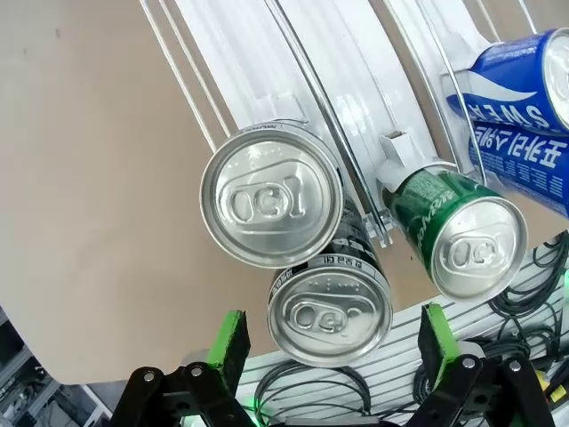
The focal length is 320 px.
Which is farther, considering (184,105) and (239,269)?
(239,269)

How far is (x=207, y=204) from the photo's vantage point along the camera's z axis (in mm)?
122

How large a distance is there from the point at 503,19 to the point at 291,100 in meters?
0.21

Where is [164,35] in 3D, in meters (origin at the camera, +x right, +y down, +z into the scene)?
(-0.102, -0.156, 0.233)

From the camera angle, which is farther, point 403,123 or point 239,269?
point 239,269

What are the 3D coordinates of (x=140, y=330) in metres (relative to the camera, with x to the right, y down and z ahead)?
(-0.167, 0.132, 0.337)

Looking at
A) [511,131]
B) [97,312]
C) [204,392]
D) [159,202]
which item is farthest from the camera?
[97,312]

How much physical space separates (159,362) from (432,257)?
352mm

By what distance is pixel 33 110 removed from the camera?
0.27 metres

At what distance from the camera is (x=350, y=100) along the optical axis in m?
0.23

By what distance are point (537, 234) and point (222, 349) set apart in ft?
1.04

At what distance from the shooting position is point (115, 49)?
24.0 cm

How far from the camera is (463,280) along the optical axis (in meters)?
0.12

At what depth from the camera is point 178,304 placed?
0.32 metres

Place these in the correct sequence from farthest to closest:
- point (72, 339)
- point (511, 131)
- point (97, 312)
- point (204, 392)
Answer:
point (72, 339), point (97, 312), point (511, 131), point (204, 392)

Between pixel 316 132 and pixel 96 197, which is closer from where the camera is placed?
pixel 316 132

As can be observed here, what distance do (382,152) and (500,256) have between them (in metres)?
0.14

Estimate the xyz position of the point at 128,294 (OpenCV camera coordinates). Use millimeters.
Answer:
(-171, 86, 322)

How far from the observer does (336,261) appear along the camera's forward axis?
12.5cm

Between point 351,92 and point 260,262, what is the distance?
16.5cm

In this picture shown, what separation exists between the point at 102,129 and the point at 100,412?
2406mm

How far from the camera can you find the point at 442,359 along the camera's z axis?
95mm

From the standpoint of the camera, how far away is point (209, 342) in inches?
13.00
